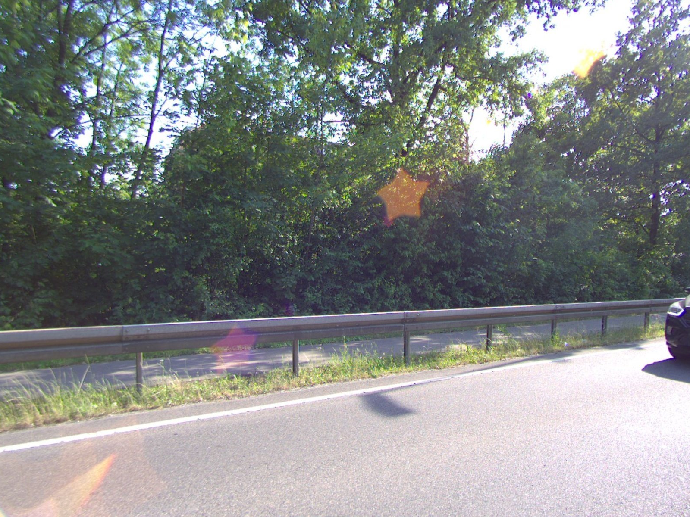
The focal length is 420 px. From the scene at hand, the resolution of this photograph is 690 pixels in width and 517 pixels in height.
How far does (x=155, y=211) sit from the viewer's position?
980 centimetres

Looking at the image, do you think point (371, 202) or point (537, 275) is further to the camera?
point (537, 275)

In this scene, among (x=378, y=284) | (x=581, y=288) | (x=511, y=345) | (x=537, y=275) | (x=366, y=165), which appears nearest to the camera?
(x=511, y=345)

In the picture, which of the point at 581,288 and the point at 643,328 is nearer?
the point at 643,328

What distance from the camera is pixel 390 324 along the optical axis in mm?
6575

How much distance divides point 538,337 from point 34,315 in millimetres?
9205

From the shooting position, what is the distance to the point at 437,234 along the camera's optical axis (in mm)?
12250

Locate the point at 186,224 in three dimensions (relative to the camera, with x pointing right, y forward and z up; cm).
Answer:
(-335, 895, 70)

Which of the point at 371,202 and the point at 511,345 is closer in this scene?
the point at 511,345

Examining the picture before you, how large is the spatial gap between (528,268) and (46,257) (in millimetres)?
13568

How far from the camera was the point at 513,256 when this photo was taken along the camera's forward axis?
1338 cm

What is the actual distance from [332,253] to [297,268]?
0.90m

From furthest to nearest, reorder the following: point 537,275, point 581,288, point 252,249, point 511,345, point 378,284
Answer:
point 581,288, point 537,275, point 378,284, point 252,249, point 511,345

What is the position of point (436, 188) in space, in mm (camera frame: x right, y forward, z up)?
(2690, 12549, 1965)

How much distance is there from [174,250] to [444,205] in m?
6.62

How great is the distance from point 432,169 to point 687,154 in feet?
44.7

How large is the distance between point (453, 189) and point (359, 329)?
20.7 feet

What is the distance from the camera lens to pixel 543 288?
15171mm

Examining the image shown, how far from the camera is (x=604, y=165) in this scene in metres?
20.2

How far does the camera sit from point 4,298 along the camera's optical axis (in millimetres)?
7127

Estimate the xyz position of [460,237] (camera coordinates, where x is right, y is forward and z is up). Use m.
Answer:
(3.23, 11.98, 0.57)

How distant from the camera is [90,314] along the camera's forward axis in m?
8.25

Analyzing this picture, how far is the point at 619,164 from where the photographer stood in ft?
65.4
